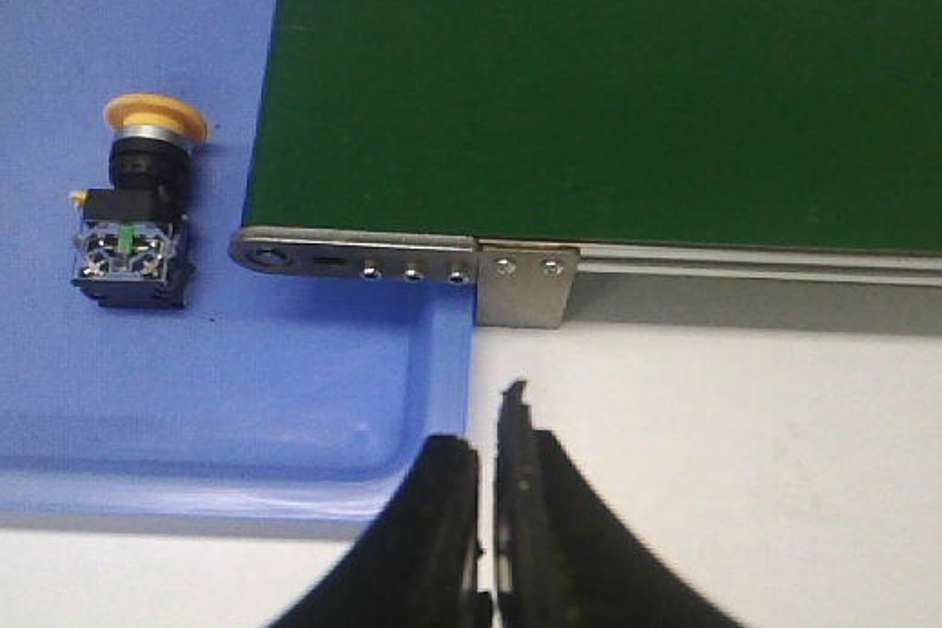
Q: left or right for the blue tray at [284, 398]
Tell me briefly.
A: I'd say left.
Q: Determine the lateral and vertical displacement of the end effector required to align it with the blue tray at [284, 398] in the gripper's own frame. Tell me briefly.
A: The gripper should go 0.073 meters left and 0.083 meters down.
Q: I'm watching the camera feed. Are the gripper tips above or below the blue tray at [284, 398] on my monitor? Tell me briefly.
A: The gripper tips appear below the blue tray at [284, 398] in the camera image.
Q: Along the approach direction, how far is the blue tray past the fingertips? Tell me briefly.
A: 0.201 meters ahead.
